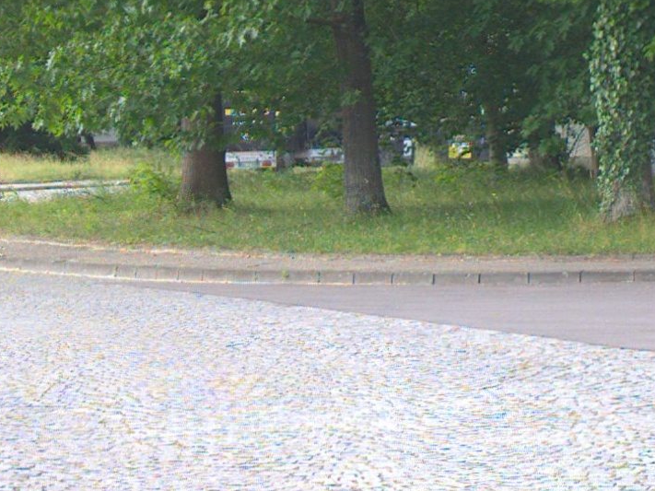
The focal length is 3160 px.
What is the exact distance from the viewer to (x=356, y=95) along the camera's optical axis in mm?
43594

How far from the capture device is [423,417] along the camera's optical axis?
53.1ft

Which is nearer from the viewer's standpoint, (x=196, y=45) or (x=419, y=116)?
(x=196, y=45)

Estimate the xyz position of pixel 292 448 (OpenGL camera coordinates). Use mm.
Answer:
(-161, -935, -14683)

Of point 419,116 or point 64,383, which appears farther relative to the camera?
point 419,116

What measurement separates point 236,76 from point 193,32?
162 centimetres

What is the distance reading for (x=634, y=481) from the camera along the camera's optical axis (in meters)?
12.6

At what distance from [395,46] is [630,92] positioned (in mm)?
5696

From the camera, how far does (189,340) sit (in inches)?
867

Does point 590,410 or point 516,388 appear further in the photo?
point 516,388

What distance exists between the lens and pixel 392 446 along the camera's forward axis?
14.7m

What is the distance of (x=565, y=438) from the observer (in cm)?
1484

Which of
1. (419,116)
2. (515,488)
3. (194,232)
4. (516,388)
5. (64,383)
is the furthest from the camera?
(419,116)

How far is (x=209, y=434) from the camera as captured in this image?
51.3 feet

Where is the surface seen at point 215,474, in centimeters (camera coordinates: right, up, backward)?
(-49, -99, -1372)

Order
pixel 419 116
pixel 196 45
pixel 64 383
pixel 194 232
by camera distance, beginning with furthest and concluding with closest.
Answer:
pixel 419 116 > pixel 194 232 > pixel 196 45 > pixel 64 383

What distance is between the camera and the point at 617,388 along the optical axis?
17025mm

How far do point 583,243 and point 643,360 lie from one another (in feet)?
40.6

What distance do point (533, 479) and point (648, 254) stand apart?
1760cm

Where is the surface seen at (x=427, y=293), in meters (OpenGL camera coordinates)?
(0.86, -0.40, -27.11)

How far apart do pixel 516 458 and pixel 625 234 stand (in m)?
17.9

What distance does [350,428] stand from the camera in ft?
51.3

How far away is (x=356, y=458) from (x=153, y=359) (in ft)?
20.5
